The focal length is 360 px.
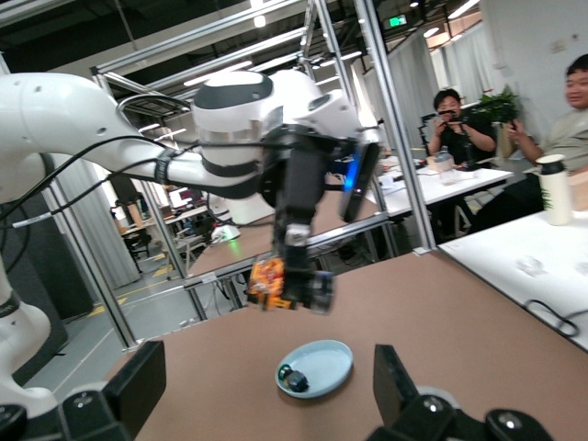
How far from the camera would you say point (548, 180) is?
43.78 inches

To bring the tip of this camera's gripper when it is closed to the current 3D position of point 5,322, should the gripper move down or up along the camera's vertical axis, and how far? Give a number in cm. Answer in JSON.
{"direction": "down", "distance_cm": 9.6}

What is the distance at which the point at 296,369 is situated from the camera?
2.769ft

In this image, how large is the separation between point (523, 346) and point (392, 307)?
0.347 metres

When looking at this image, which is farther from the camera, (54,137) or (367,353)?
(367,353)

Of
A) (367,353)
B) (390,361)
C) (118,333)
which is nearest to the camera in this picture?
(390,361)

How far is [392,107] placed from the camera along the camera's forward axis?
119.8cm

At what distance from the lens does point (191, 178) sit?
51.5 centimetres

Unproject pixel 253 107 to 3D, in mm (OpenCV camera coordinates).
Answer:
(-54, -143, 444)

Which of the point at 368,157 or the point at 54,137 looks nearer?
the point at 368,157

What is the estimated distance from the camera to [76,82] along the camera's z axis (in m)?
0.461

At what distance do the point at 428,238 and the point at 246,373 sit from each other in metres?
0.791

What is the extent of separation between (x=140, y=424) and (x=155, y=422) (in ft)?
2.856

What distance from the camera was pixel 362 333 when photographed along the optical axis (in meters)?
0.919

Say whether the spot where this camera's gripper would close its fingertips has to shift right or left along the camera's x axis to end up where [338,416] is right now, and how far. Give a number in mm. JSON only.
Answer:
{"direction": "right", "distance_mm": 92}

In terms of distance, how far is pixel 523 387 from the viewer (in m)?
0.612

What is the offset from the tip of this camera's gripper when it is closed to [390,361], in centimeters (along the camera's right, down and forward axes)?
(4.5, -0.9, -3.4)

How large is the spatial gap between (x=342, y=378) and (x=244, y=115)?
58.2cm

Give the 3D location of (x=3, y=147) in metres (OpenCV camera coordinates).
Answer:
(-0.375, -0.095, 0.450)

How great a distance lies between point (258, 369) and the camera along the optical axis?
0.912 metres

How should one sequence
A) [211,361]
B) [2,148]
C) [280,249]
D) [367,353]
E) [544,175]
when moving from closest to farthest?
[280,249] → [2,148] → [367,353] → [211,361] → [544,175]

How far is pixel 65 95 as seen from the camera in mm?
446

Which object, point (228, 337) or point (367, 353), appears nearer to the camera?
point (367, 353)

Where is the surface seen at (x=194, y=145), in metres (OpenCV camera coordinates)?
(-0.144, -0.108, 0.500)

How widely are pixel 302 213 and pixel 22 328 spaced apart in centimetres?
51.3

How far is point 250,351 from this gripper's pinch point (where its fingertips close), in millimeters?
914

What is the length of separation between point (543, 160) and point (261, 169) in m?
1.096
